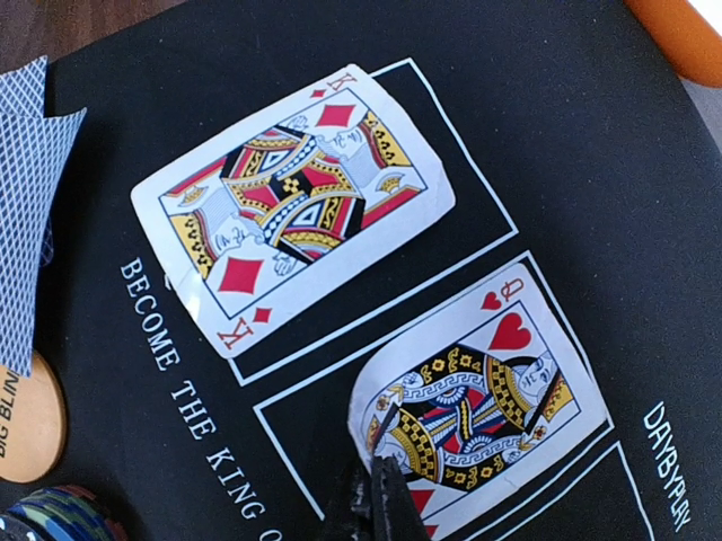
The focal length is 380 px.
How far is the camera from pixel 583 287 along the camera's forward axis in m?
0.11

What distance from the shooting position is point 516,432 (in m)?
0.10

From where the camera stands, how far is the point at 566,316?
11.1cm

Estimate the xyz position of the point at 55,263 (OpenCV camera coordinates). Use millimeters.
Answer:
(-101, -2, 97)

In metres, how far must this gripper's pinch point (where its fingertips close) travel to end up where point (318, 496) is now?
0.02

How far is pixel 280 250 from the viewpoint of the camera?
0.10 meters

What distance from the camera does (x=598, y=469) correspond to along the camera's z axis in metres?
0.10

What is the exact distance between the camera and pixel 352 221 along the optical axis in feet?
0.35

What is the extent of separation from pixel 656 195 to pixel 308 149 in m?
0.14

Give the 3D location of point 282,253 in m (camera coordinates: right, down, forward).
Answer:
(-0.022, -0.004, 0.101)

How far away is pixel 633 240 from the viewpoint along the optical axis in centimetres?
11.9

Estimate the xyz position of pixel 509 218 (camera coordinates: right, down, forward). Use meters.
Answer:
(0.045, -0.016, 0.116)

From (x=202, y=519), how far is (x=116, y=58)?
16.3 cm

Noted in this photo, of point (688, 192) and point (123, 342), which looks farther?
point (688, 192)

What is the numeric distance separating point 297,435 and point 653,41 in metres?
0.24

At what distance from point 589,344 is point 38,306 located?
0.18m

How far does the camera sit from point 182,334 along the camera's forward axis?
0.10 metres

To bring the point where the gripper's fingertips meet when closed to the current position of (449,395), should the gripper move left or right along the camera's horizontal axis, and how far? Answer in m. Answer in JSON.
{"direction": "right", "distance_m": 0.022}

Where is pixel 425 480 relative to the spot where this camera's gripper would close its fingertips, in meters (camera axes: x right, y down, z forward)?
(0.015, 0.006, 0.005)

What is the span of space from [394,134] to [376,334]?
0.06 metres

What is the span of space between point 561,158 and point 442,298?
0.224 feet

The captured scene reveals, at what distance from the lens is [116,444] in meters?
0.09

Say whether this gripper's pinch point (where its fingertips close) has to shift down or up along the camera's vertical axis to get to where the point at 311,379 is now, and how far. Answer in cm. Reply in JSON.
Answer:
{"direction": "up", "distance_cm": 2.5}

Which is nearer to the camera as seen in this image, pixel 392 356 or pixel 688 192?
pixel 392 356

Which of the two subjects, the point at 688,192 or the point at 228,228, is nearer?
the point at 228,228
